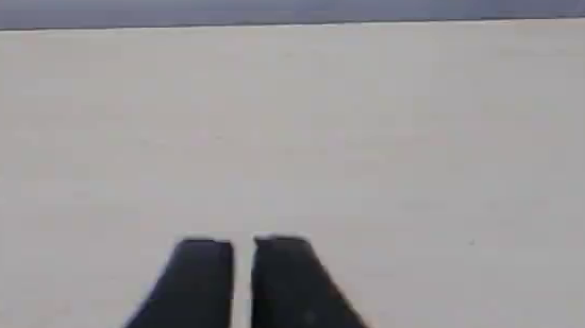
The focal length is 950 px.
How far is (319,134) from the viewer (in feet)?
1.876

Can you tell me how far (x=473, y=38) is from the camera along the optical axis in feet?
2.278

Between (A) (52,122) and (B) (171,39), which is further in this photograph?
(B) (171,39)

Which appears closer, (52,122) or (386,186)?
(386,186)

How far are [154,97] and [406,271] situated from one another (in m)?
0.230

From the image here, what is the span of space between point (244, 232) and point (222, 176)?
0.181 ft

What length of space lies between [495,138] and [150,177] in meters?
0.203

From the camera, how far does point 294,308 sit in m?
0.097

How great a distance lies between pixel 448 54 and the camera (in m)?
0.672

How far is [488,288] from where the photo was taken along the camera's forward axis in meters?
0.447

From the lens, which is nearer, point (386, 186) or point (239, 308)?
point (239, 308)

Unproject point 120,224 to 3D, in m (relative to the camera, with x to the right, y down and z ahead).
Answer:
(-0.088, 0.031, 0.487)

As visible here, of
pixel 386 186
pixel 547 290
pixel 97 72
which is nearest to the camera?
pixel 547 290

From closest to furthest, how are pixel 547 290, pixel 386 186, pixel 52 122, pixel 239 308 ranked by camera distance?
pixel 239 308 < pixel 547 290 < pixel 386 186 < pixel 52 122

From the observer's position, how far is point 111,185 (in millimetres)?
521

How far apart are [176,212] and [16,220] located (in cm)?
8.3

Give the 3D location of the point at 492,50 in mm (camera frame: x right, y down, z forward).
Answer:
(140, -80, 676)

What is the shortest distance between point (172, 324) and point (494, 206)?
0.430 m

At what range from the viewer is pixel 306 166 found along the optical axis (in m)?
0.538

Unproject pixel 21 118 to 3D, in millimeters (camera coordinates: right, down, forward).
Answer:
(-169, -28, 585)

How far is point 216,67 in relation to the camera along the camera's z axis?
2.134ft

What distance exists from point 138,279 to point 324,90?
22.3cm

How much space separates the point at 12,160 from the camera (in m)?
0.542
